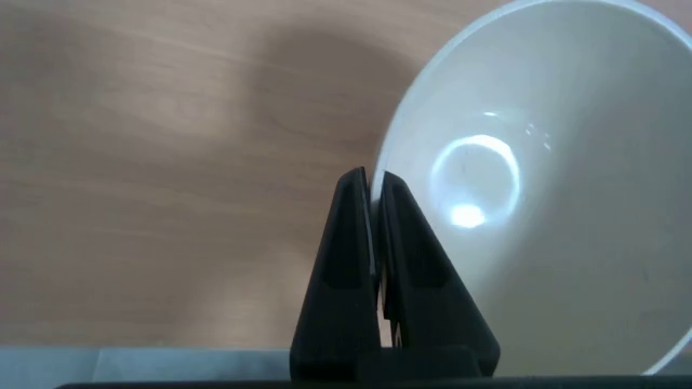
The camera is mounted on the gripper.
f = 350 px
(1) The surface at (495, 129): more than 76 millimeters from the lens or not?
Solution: yes
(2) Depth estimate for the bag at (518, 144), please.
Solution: not visible
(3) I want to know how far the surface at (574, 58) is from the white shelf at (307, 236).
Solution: no white shelf in view
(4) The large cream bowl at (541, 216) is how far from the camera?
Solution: around 189 millimeters
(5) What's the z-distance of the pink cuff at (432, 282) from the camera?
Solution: no pink cuff in view
